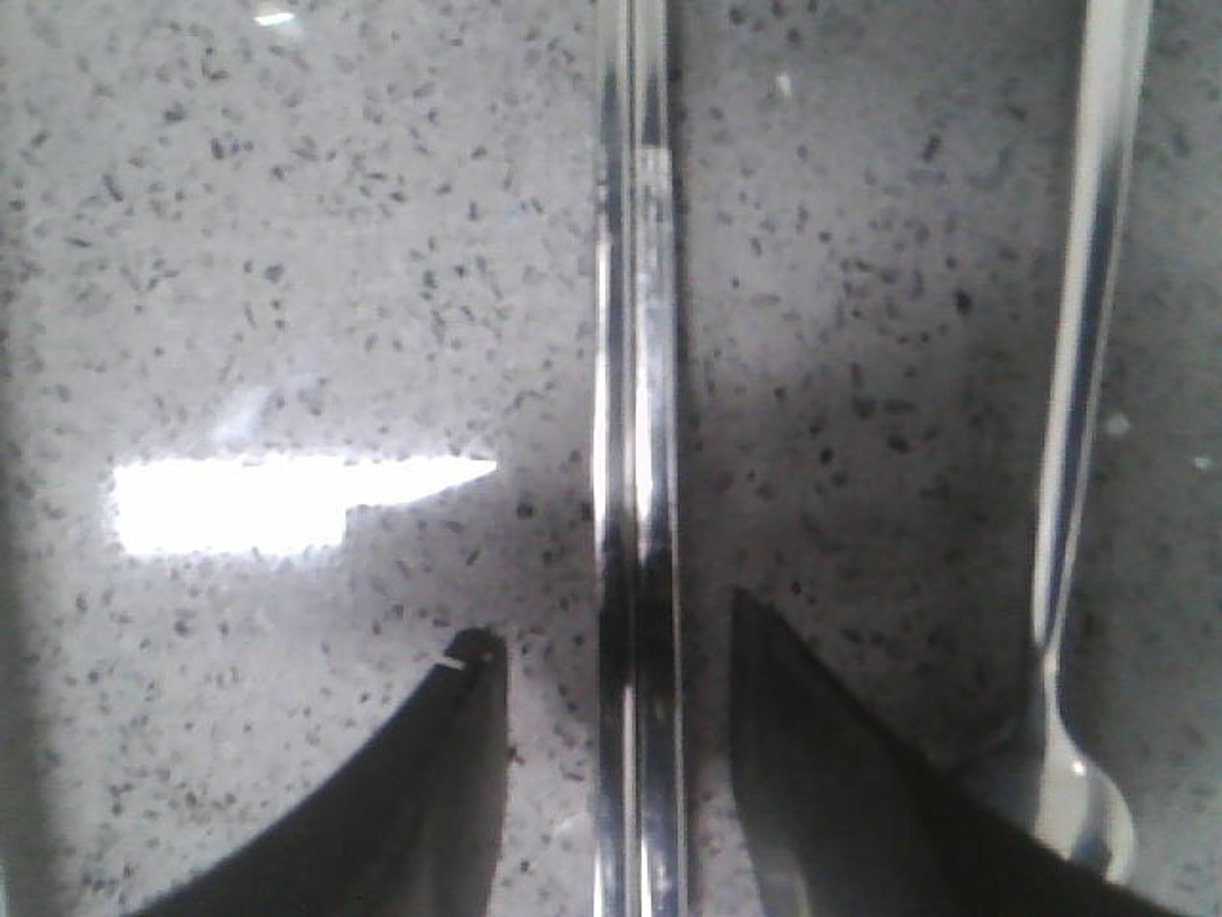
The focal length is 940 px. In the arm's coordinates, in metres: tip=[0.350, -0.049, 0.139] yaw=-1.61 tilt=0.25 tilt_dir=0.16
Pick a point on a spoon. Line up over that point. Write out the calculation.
Spoon: at (1037, 782)
Where the gripper would land: (634, 639)
Error right in the picture ≈ 0.058 m
Error up in the picture ≈ -0.022 m
Picture right, in the arm's axes = (cos(yaw), sin(yaw)) = (cos(-1.61), sin(-1.61)) = (-0.039, -0.999)
Picture up, in the arm's axes = (-sin(yaw), cos(yaw)) = (0.999, -0.039)
Move = error right × picture right + error up × picture up = 0.058 × (-0.039, -0.999) + (-0.022) × (0.999, -0.039) = (-0.024, -0.057) m
New position = tip + move = (0.350, -0.049) + (-0.024, -0.057) = (0.326, -0.106) m
Distance to move = √((-0.024)² + (-0.057)²) = 0.062 m
Lined up already (within 0.02 m)? 0.062 ≥ 0.02, so no
